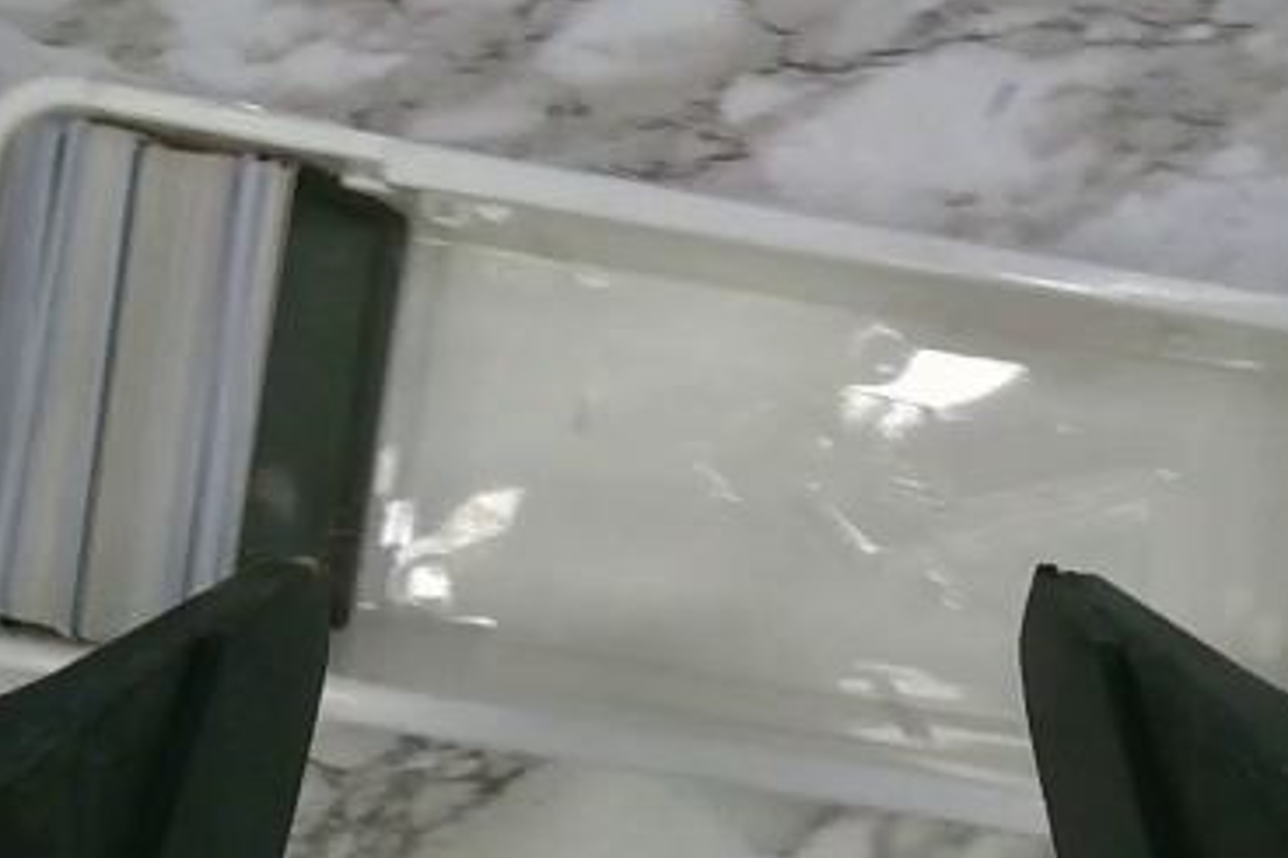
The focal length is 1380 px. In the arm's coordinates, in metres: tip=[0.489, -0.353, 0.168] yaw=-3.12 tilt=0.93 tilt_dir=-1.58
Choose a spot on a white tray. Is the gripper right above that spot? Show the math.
White tray: at (733, 474)
Where the gripper would land: (674, 559)
Offset right in the image ≈ 0.012 m
Offset up in the image ≈ 0.018 m
Image right, in the arm's axes = (cos(yaw), sin(yaw)) = (cos(-3.12), sin(-3.12)) = (-1.000, -0.022)
Image up, in the arm's axes = (-sin(yaw), cos(yaw)) = (0.022, -1.000)
Move = offset right × image right + offset up × image up = 0.012 × (-1.000, -0.022) + 0.018 × (0.022, -1.000) = (-0.012, -0.018) m
Goal = tip + move = (0.489, -0.353) + (-0.012, -0.018) = (0.477, -0.371) m
Length of the move = √((-0.012)² + (-0.018)²) = 0.022 m
Lined up (within 0.02 m)? 0.022 ≥ 0.02, so no
